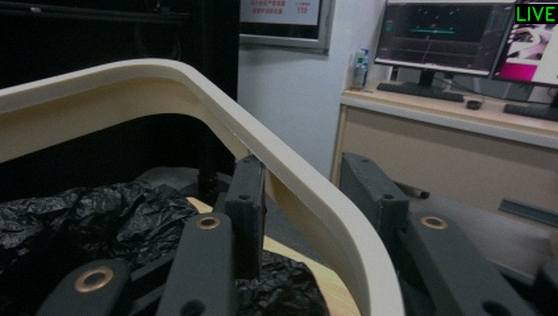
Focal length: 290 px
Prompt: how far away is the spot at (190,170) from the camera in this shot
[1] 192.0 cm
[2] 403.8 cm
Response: 1

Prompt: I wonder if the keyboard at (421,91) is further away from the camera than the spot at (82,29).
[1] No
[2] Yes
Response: 2

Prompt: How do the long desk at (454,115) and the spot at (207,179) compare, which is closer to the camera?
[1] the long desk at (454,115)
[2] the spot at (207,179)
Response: 1

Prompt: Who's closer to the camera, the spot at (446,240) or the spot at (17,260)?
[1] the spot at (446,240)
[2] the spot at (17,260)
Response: 1

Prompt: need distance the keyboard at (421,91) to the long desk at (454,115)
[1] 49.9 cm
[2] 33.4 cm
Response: 2

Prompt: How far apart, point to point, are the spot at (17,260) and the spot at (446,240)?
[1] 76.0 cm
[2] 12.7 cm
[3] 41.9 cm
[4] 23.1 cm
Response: 4

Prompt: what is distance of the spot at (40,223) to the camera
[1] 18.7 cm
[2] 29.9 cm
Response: 1

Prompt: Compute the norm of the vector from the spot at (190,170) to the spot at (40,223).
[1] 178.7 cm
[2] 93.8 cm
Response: 1

